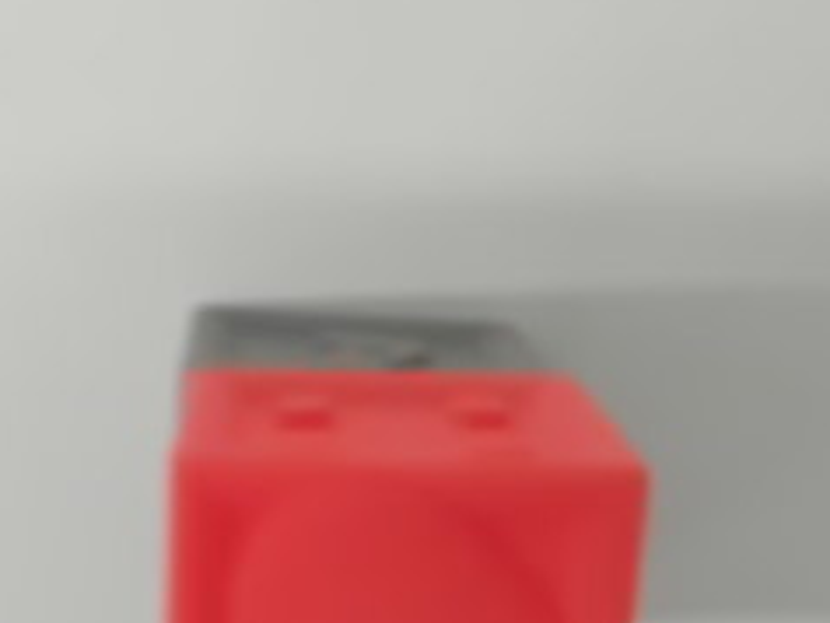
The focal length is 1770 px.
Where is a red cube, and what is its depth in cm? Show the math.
Location: (411, 509)
Opposite edges: (172, 591), (633, 610)
Size in the image = sqrt((633 - 172)^2 + (610 - 591)^2) = 461 px
Real size ≈ 5.2 cm
Depth = focal length * real size / size in the image = 1770 * 5.2 / 461 = 20.0 cm
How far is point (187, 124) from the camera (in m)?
0.29
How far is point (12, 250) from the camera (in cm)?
29.4
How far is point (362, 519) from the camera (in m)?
0.20
